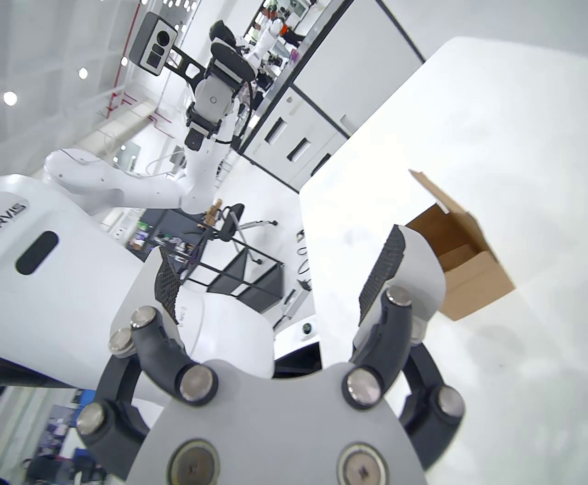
(1) What's the as-the-crow-flies distance from the spot at 474,9 to the spot at 121,150? Answer in cm. Number only.
Solution: 635
(2) What's the as-the-crow-flies distance from the spot at 116,28 to the spot at 232,44? Answer in cm. Number only.
Solution: 406
(3) What's the as-the-crow-flies distance from the spot at 456,104 to the spot at 260,256? Answer in cm. Number only.
Solution: 218
(4) How far off is the spot at 260,256 from whoever took this picture? Answer in cm. Number only.
Solution: 243
